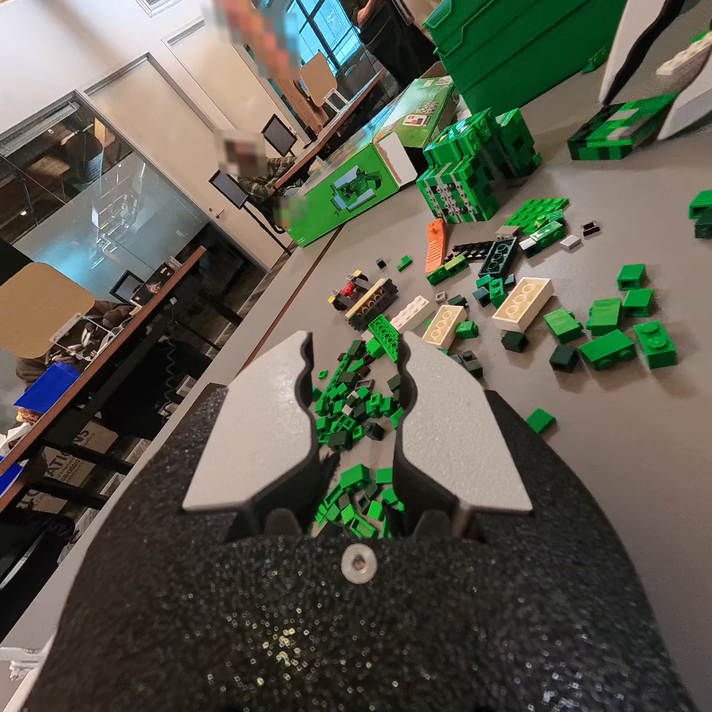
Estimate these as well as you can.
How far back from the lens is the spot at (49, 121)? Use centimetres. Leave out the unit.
279.9
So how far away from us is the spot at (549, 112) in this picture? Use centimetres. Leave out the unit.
30.0
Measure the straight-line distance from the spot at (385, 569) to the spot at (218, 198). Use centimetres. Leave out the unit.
456.7
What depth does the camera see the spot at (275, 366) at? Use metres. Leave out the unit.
0.102
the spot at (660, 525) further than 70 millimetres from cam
Yes.
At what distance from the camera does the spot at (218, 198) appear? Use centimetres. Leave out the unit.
376.0
